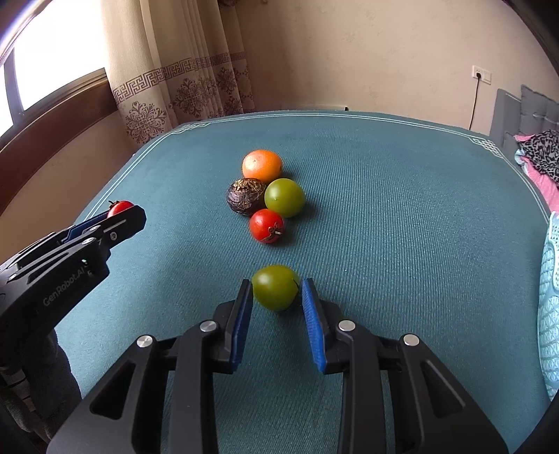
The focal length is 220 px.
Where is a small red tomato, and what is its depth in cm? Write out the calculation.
Pixel: (266, 225)
Endpoints: (252, 215), (280, 237)
Size in the image = √((280 - 252)² + (237 - 215)²) = 36 px
True size ≈ 2.7 cm
Depth = focal length · true size / size in the image = 220 · 2.7 / 36 = 16.5 cm
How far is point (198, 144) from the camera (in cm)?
32.6
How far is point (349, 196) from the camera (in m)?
0.198
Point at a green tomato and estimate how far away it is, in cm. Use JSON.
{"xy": [275, 287], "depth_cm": 11.7}
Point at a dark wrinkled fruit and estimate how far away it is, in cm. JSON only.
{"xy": [246, 196], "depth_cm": 19.0}
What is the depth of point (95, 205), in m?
0.264
